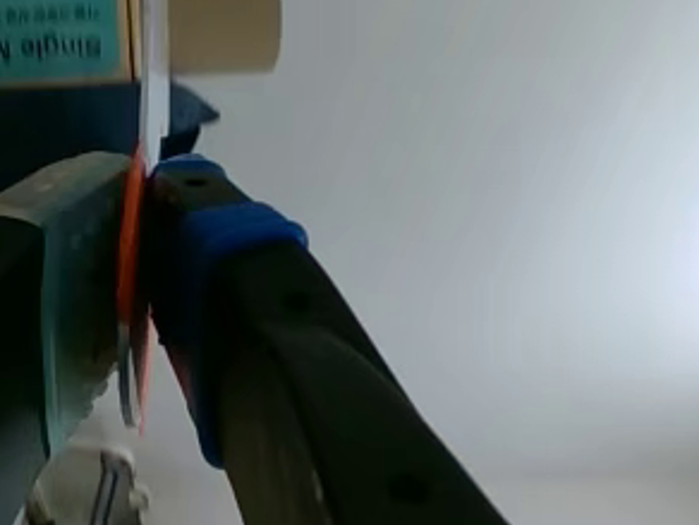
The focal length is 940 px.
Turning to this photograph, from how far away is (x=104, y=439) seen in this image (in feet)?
6.866

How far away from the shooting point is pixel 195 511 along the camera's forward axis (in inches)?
101.72

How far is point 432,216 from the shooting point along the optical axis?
1573 millimetres

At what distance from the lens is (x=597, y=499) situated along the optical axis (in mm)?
2585

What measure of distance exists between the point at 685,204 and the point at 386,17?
66.3 centimetres

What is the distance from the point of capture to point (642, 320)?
189.9 centimetres

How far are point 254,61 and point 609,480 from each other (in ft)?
7.272

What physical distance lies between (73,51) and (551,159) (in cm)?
102.9

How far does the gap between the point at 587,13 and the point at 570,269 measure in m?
0.615

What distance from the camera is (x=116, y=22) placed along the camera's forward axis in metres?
0.559

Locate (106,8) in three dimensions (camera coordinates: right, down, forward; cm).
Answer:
(-15.0, -15.7, 55.5)

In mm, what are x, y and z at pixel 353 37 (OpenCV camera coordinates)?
(4, -296, 1223)

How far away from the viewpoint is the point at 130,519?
7.570 ft

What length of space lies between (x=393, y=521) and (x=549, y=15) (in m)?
1.228

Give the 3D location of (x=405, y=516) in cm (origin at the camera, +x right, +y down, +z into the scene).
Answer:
(0.4, 1.7, 6.7)

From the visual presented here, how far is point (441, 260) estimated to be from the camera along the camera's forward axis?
1.682m

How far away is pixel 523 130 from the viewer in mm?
1407

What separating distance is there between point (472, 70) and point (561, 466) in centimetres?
148.5
